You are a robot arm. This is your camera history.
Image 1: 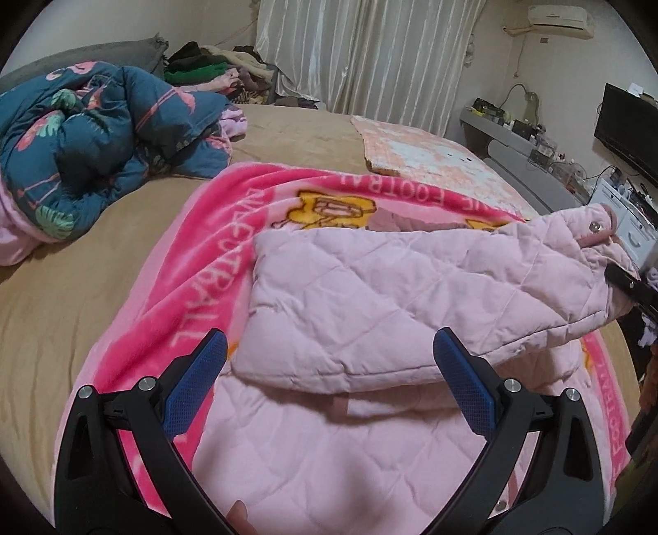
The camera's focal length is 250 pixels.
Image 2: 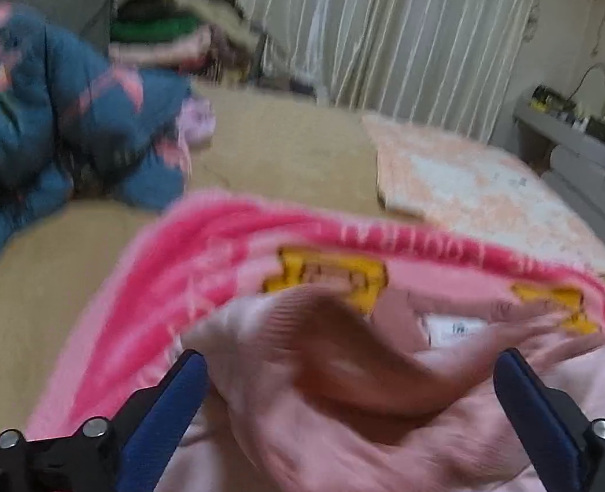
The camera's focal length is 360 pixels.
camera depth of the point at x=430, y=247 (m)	0.57
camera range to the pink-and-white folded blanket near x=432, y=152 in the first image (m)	1.03
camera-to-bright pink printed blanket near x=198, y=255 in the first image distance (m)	0.34
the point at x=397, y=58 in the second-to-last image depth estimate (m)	1.83
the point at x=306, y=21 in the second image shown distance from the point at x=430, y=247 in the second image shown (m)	2.29
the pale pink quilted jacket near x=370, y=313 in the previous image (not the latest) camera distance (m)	0.22
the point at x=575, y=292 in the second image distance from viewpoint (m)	0.53
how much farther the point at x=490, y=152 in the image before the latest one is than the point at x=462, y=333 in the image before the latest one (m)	1.65
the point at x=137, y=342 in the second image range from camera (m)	0.35
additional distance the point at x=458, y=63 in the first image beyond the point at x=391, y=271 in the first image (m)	1.51
